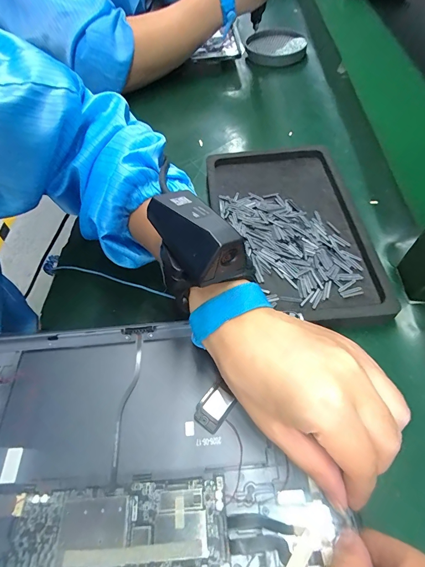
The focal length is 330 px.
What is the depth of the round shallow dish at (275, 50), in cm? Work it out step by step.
Edges: (245, 50), (307, 46)
True span ≈ 11.2 cm
Apparent span = √((307 − 245)² + (50 − 46)²) = 62 px
Distance from the camera = focal length × true span / apparent span = 330 × 11.2 / 62 = 59.6 cm
